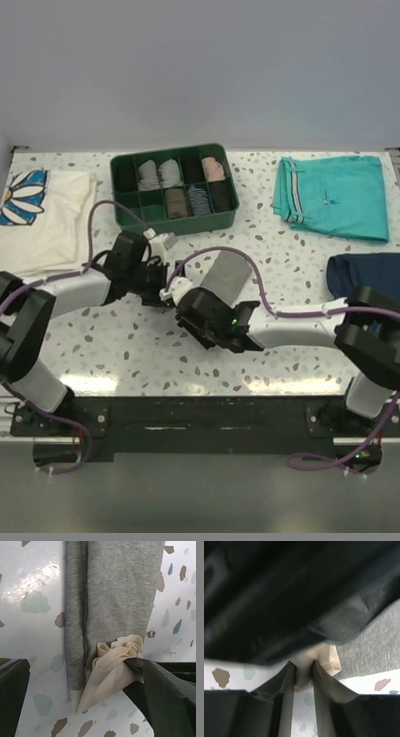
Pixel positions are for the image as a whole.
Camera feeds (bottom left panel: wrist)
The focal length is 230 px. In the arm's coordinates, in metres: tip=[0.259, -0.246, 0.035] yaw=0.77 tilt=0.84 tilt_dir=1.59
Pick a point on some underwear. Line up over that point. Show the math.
Underwear: pixel (106, 571)
Where the gripper would land: (63, 652)
Gap right in the image ≈ 0.032 m
Gap up in the image ≈ 0.057 m
Image right, in the arm's axes = (cos(yaw), sin(yaw)) = (cos(0.77), sin(0.77)) = (0.718, 0.696)
Image up, in the arm's axes = (-sin(yaw), cos(yaw)) = (-0.696, 0.718)
Move = gap right × image right + gap up × image up = 0.032 × (0.718, 0.696) + 0.057 × (-0.696, 0.718) = (-0.017, 0.063) m
Target = tip + move = (0.259, -0.246) + (-0.017, 0.063) = (0.242, -0.183) m
Length of the move = √((-0.017)² + 0.063²) = 0.065 m
Lined up before moving (within 0.02 m)? 0.065 ≥ 0.02, so no
